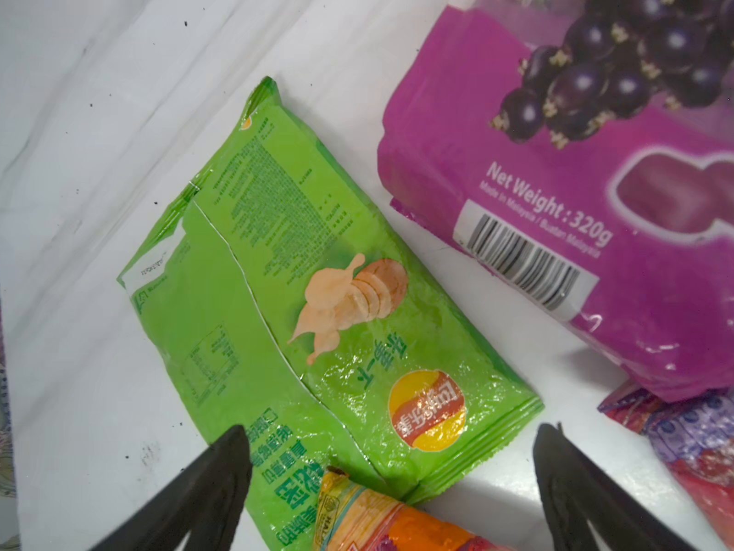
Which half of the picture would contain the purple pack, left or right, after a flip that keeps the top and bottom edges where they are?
Left.
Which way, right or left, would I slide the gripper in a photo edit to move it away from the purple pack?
Left.
